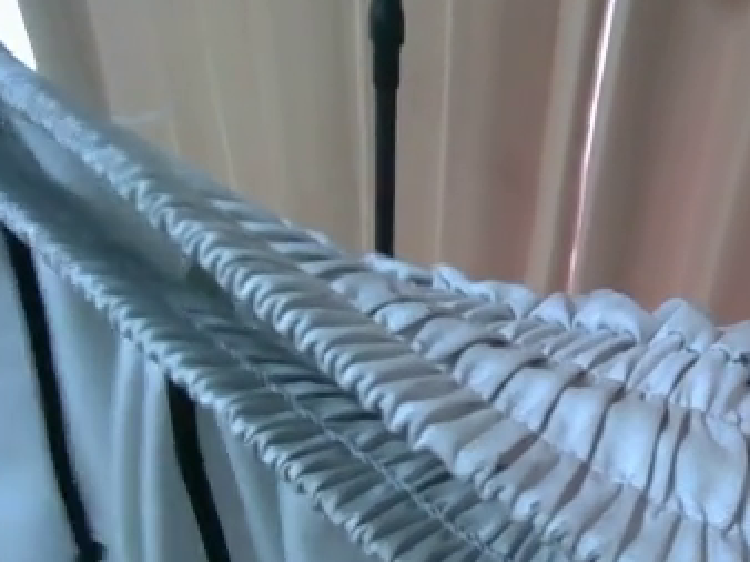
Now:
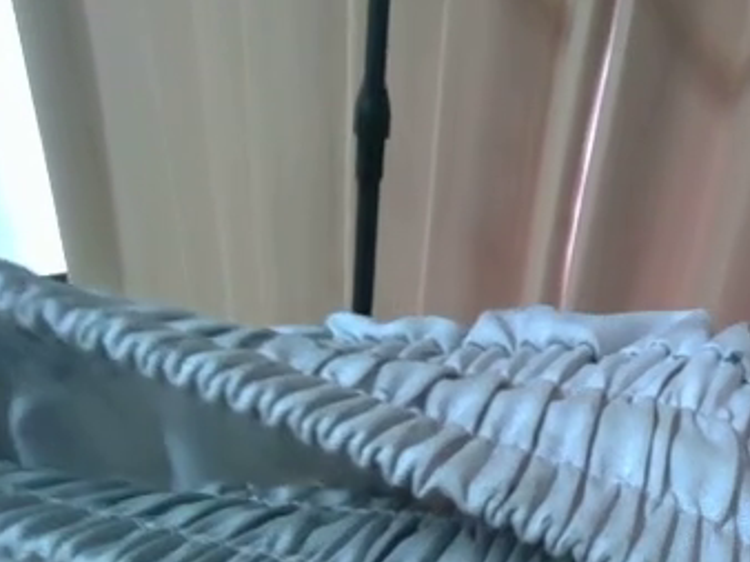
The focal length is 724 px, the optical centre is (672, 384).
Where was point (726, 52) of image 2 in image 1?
out of view
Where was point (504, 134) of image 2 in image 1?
[516, 45]
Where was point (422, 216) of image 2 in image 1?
[438, 132]
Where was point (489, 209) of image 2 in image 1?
[504, 123]
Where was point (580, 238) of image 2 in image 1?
[594, 148]
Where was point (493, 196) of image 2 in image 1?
[507, 109]
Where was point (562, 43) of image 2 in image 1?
out of view
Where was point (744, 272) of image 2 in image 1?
out of view
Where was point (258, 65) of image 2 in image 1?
out of view
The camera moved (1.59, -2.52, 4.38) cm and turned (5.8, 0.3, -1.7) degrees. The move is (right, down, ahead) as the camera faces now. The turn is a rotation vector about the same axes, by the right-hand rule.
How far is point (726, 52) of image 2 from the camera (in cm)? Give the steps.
Same point in image 1: out of view, so can't triangulate
Estimated depth ≈ 67.8 cm
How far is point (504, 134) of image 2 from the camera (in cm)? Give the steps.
Same point in image 1: (516, 45)
Lens distortion: small
Without the rotation = (516, 45) rotated by (-5.8, -0.3, 1.7) degrees = (527, 126)
Disparity in x = 527 − 504 = 23 px
Pixels from centre = 527 − 672 = -145 px
Depth = (focal length × move right − pixels from centre × move ahead) ÷ disparity = (724 × 1.59 − (-145) × 4.38) ÷ 23 = (1151.16 − (-635.1)) ÷ 23 = 1786.26 ÷ 23 = 77.7 cm
